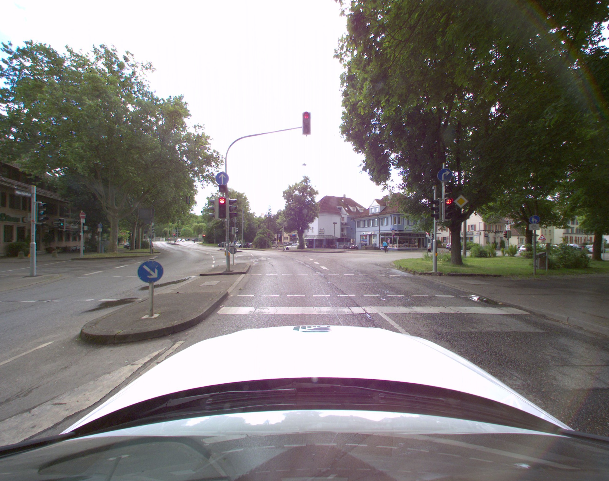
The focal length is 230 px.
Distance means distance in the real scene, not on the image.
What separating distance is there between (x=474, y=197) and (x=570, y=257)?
8.57 m

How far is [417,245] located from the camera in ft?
148

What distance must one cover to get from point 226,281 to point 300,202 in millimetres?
26701

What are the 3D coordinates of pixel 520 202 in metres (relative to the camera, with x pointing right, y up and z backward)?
(18.55, 3.16, -19.95)

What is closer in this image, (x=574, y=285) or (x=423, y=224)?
(x=574, y=285)

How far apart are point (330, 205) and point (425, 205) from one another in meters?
47.1

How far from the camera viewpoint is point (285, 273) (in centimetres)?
1049

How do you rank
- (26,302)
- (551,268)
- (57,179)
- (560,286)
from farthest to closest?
(57,179)
(551,268)
(560,286)
(26,302)

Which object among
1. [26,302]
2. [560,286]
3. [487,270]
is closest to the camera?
[26,302]

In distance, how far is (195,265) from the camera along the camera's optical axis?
49.4 feet

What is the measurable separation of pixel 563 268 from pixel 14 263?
123ft

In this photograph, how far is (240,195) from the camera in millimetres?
71965

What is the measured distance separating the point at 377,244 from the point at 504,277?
124 ft

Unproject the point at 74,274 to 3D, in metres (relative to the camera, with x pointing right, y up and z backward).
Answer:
(-11.73, -1.76, -11.40)

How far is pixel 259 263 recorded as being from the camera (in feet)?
51.6

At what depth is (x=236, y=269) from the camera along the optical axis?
11414mm

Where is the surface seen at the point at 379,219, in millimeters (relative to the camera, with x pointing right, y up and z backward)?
(14656, 4065, -47543)

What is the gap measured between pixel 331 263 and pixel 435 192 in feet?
25.0

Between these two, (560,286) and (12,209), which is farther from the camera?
(12,209)

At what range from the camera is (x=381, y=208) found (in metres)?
47.8

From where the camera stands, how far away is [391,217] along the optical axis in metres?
44.4

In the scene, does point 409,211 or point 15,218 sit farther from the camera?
point 15,218

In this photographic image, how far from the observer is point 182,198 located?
32624 mm
